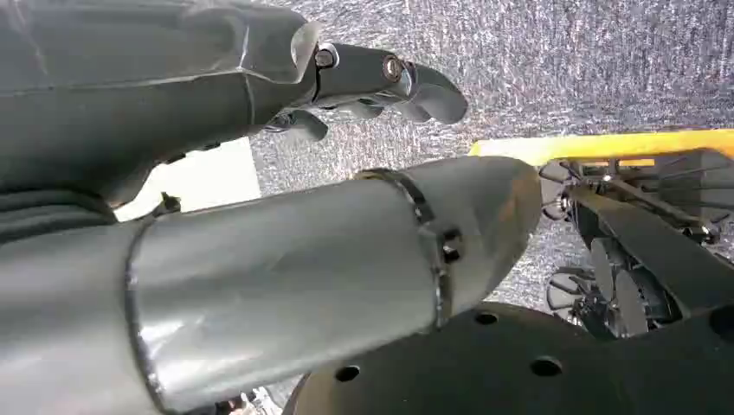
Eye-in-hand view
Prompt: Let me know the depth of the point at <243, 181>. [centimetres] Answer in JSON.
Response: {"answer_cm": 102.7}

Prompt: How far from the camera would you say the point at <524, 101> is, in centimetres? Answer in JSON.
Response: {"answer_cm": 51.6}

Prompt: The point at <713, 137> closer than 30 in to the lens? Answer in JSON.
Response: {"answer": true}

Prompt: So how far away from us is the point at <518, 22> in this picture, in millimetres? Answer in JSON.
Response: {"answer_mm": 496}

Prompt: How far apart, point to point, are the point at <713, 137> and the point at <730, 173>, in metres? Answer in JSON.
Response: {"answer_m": 0.042}

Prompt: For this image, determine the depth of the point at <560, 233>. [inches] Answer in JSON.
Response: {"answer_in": 21.4}

